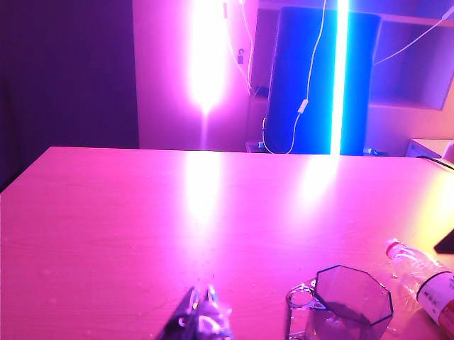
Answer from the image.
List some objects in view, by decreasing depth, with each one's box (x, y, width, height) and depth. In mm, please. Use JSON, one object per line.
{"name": "white shelf", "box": [370, 19, 84, 91], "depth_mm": 1618}
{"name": "black object", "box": [254, 86, 16, 12], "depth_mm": 1518}
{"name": "blue panel", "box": [265, 7, 115, 147], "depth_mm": 1269}
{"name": "plastic bottle", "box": [386, 239, 68, 101], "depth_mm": 430}
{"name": "clear glass mug", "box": [286, 265, 107, 75], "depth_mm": 334}

